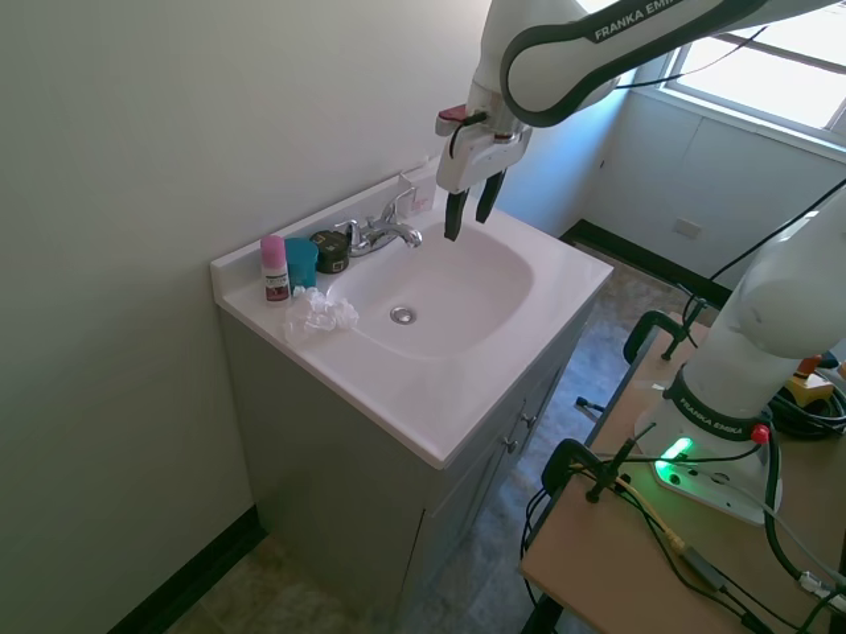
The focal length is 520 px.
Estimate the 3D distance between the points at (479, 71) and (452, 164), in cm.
12.1
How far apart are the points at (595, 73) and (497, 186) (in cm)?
30.8
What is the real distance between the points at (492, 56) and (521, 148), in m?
0.183
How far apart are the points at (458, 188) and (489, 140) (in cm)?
7.7
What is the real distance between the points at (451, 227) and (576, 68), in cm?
30.6
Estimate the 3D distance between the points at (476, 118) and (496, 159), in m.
0.088
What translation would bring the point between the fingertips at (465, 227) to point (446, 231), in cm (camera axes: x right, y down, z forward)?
-3.3, 1.2, -3.4
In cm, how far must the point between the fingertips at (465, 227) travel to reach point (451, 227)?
5.4
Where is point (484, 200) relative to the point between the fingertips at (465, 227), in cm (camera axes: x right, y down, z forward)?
3.0, -4.5, 0.4
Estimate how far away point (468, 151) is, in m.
0.662
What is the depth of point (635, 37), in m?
0.489
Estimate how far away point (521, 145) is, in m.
0.790
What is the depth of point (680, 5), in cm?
46.4
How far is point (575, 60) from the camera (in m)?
0.515
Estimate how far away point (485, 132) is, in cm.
68.3
